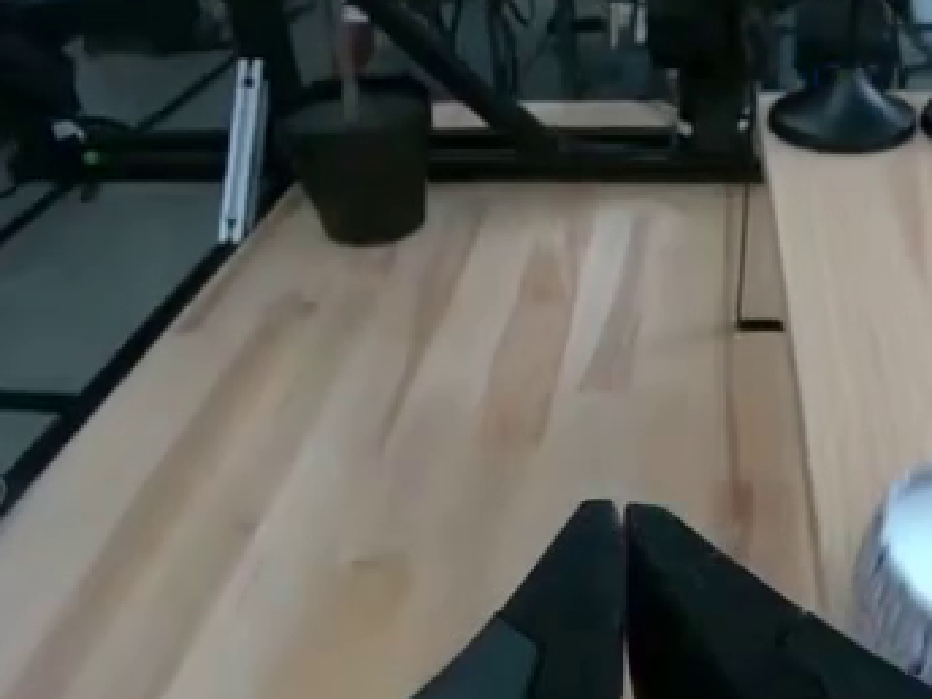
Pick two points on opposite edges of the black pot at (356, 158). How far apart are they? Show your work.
Physical size ≈ 9.5 cm
Edge pixels: (291, 159), (426, 159)
Apparent size = 426 - 291 = 135 px
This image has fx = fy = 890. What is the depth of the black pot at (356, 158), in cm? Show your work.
Depth = focal length × physical size / apparent size = 890 × 9.5 / 135 = 62.6 cm
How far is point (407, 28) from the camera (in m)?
0.667
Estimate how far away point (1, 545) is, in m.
0.444
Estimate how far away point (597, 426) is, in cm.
49.0
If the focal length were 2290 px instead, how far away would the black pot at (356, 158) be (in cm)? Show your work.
Depth = focal length × physical size / apparent size = 2290 × 9.5 / 135 = 161.1 cm
